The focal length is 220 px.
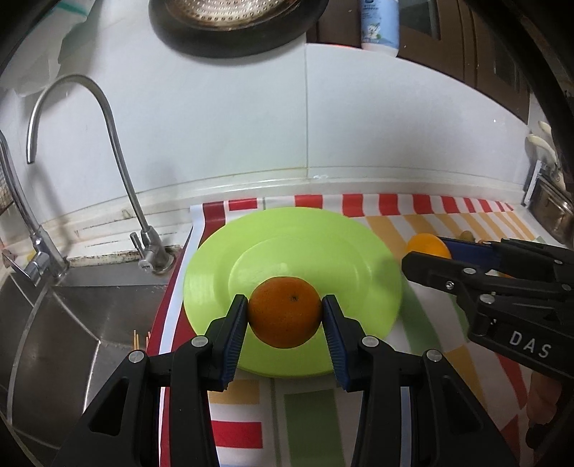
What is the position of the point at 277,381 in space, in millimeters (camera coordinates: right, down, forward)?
(-5, 105, 145)

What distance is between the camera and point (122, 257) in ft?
0.916

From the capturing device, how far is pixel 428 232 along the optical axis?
0.912 feet

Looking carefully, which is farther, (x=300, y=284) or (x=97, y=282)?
(x=97, y=282)

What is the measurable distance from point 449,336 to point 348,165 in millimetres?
267

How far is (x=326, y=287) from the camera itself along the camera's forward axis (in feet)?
0.691

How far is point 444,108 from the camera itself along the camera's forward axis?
0.797ft

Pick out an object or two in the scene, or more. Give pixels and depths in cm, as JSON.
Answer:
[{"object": "green plate", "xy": [344, 258], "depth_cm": 23.9}, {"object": "bench", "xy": [413, 323], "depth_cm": 17.3}, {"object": "tap", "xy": [118, 144], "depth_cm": 16.3}]

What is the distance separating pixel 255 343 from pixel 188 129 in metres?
0.271

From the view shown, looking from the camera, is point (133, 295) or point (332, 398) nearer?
point (332, 398)

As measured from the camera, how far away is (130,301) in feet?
0.745

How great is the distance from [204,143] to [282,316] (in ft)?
0.855

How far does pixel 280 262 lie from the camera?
0.239m

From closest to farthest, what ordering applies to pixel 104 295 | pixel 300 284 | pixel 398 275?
pixel 300 284
pixel 398 275
pixel 104 295

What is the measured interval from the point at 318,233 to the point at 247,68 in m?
0.230

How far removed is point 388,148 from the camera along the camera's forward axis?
0.963 ft

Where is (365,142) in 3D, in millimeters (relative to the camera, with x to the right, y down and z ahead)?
(119, -151, 286)

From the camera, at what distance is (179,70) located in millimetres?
192
